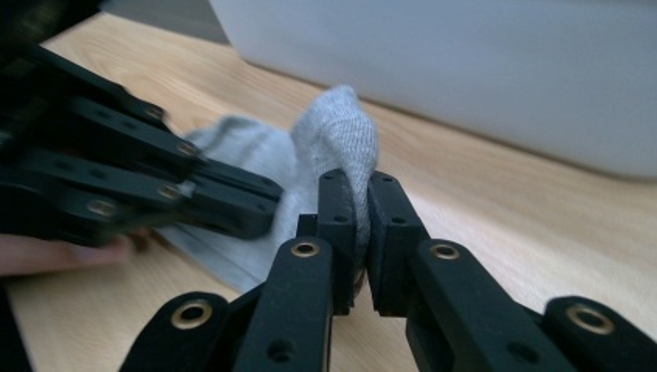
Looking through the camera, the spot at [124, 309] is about 0.156 m away.
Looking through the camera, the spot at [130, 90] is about 0.289 m away.
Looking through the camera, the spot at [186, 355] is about 0.049 m away.
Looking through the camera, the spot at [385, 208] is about 0.082 m away.
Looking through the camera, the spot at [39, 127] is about 0.121 m away.
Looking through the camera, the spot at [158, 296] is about 0.157 m away.
